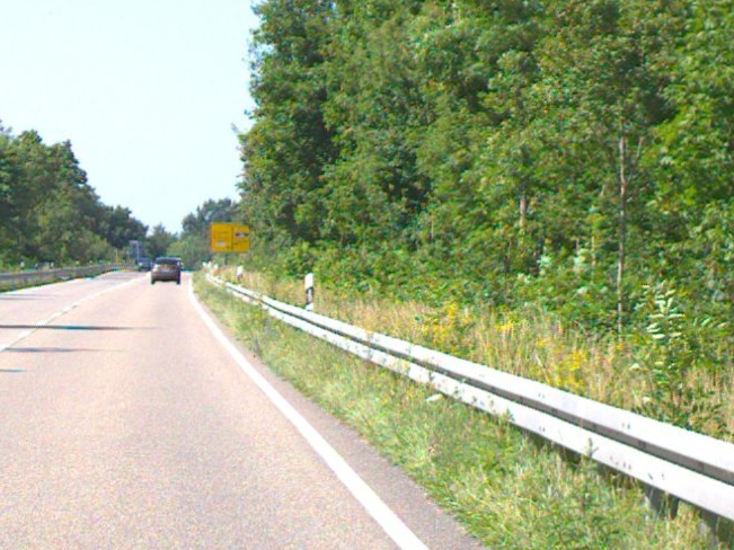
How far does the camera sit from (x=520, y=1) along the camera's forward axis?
68.0 m

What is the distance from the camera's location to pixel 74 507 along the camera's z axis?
22829 mm

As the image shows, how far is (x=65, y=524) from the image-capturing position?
21.4 meters

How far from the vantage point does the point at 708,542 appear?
1677cm

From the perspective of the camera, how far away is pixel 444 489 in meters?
25.1

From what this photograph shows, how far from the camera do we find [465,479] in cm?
2452

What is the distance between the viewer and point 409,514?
22.6 m

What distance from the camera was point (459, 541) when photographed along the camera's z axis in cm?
2066

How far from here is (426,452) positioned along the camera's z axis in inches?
1136
